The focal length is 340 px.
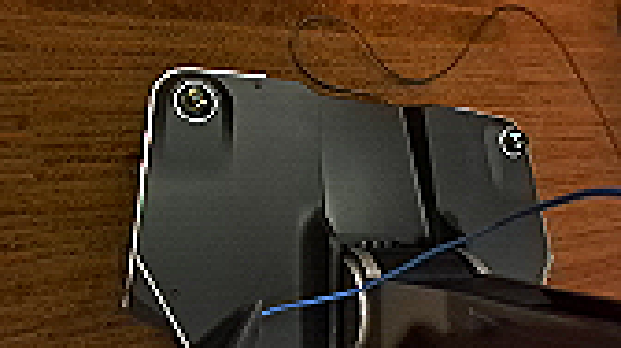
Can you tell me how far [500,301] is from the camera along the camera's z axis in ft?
0.791

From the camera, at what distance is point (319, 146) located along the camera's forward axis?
0.470m

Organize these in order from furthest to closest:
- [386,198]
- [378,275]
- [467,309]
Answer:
1. [386,198]
2. [378,275]
3. [467,309]

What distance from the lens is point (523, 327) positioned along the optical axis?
0.215 m

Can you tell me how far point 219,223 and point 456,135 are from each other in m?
0.413

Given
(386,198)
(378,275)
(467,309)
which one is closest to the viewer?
(467,309)

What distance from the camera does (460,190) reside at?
1.774 ft

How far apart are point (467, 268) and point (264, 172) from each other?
273 millimetres

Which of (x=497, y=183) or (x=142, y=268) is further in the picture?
(x=497, y=183)

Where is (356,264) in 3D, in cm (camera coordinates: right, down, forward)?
(5.0, 9.7, 36.1)

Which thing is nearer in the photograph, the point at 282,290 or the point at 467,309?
the point at 467,309

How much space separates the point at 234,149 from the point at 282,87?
0.385 feet

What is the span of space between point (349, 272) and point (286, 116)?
0.743 feet

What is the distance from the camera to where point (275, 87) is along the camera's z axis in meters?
0.472

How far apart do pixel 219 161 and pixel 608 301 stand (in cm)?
39.6

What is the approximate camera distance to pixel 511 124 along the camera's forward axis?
2.032ft

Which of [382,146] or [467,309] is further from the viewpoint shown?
[382,146]

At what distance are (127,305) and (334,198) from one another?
11.35 inches

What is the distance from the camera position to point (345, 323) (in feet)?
1.173

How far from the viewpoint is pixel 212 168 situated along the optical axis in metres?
0.419

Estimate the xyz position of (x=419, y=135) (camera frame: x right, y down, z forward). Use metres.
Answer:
(0.183, -0.065, 0.562)

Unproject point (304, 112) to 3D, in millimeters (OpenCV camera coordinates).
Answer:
(-8, -87, 476)

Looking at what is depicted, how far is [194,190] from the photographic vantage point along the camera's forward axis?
0.406 m
